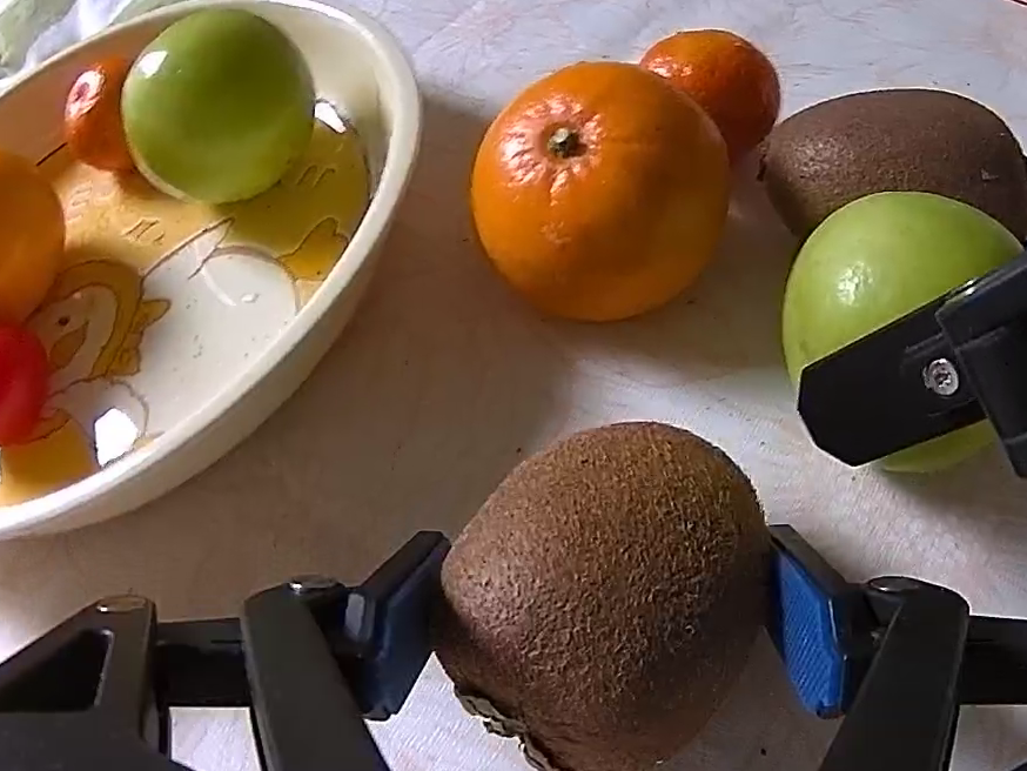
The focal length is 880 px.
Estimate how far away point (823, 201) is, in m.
0.193
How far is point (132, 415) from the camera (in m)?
0.197
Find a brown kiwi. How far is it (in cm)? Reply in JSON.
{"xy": [603, 599], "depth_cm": 11.9}
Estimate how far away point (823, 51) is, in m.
0.269
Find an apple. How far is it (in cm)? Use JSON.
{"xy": [891, 286], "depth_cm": 15.1}
